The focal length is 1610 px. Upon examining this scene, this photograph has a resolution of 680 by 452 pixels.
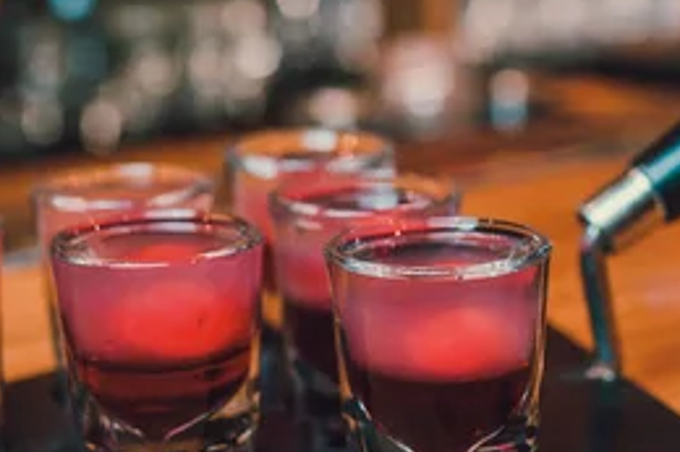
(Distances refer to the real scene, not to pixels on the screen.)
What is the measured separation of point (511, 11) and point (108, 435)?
241 cm

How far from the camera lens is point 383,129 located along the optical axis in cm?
232

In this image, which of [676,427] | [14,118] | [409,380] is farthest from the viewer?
[14,118]

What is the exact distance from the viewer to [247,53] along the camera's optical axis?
2.72m

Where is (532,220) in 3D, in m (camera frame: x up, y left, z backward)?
(0.00, -0.13, -1.11)

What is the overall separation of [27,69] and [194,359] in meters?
2.00

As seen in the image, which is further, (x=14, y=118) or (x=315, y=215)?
(x=14, y=118)

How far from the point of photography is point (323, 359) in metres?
0.72

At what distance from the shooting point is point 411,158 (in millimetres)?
1453

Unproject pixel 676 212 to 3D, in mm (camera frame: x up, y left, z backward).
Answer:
(6, -152, -731)

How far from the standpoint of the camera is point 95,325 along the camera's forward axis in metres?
0.61

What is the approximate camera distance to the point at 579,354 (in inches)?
31.1

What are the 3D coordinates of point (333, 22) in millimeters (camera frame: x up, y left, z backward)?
(352, 11, -2761)

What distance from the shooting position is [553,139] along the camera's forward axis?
1.48 meters

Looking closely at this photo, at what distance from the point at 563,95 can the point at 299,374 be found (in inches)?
53.0

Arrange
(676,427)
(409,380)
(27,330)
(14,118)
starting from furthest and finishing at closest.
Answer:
(14,118)
(27,330)
(676,427)
(409,380)

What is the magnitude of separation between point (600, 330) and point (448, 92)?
5.25ft

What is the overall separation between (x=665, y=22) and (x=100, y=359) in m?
2.65

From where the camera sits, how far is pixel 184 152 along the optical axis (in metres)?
2.33

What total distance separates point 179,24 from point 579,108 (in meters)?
0.96

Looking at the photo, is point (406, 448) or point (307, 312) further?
point (307, 312)

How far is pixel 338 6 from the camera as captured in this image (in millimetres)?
2769

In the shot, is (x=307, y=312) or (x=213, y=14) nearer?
(x=307, y=312)
